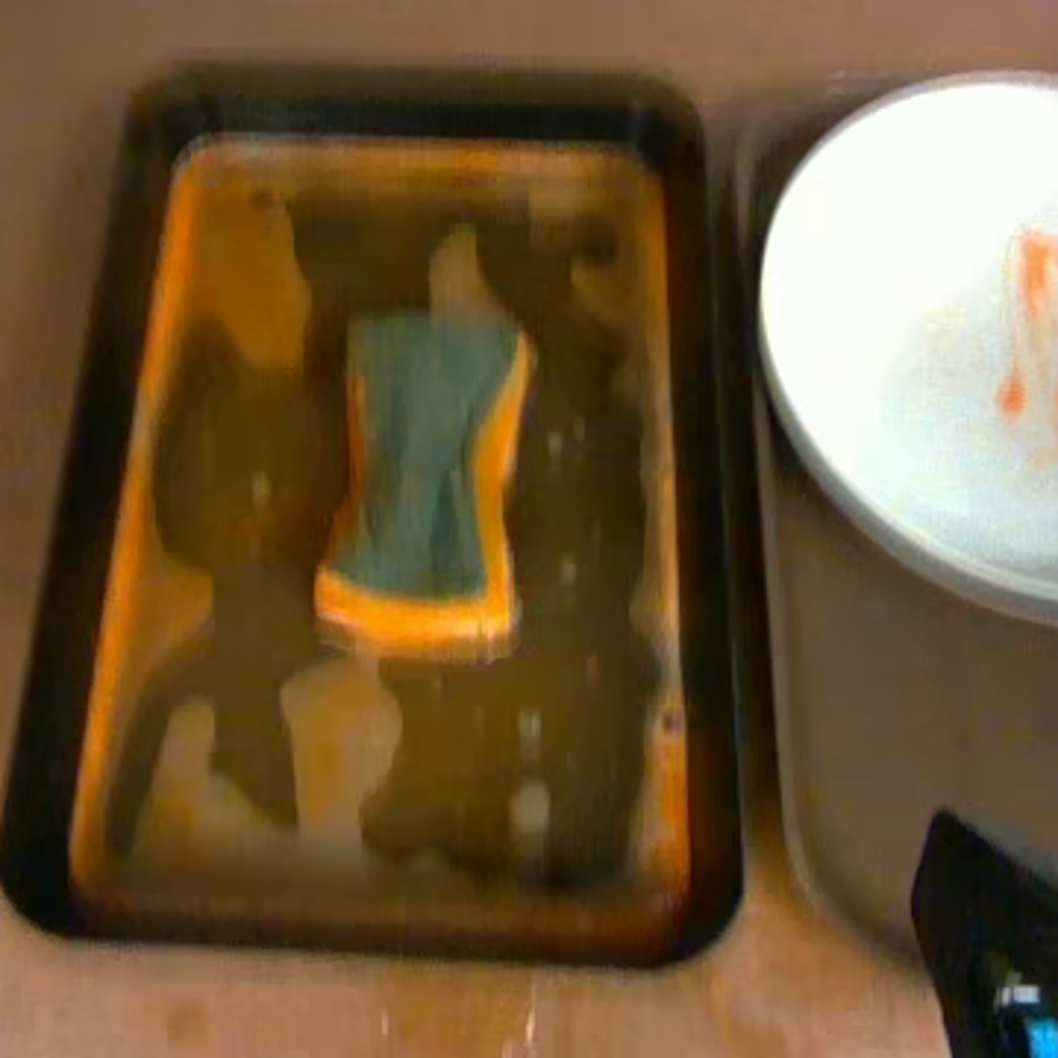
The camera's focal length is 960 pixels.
In the wrist camera's frame, what's the left/right, up/down and forward/back translation from the sponge located at (412, 592) to the small tray located at (283, 792)?

0.038 m left, 0.058 m down, 0.002 m back

Is the width of the small tray located at (283, 792) larger than 0.1 m? (yes/no)

yes

